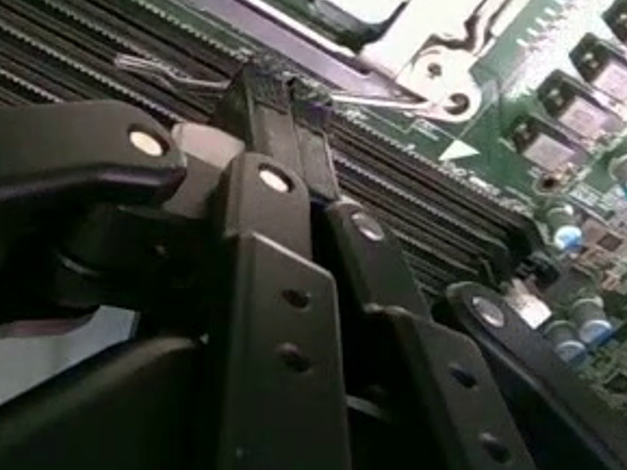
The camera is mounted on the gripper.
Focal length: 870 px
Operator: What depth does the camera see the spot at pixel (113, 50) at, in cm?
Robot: Around 17.5 cm
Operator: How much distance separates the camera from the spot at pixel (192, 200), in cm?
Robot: Around 11.4 cm
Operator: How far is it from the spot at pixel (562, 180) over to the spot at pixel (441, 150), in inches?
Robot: Around 1.2 in
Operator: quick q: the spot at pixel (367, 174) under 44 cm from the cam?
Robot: Yep
